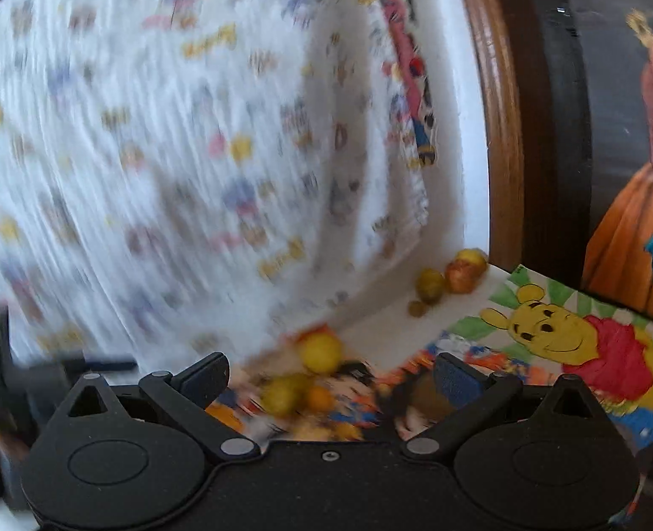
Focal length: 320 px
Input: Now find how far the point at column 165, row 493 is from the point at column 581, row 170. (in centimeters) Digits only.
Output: 82.3
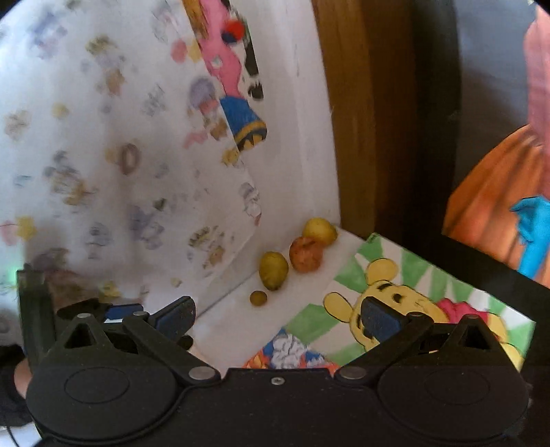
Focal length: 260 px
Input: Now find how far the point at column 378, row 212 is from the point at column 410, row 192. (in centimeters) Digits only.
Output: 17.4
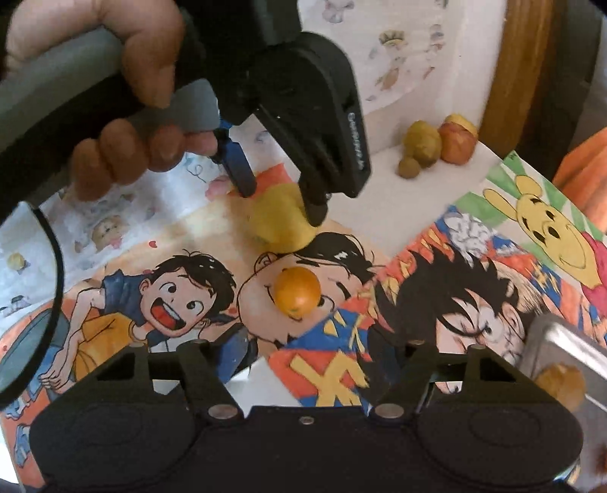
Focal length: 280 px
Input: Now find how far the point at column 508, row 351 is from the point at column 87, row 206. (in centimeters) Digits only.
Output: 32.1
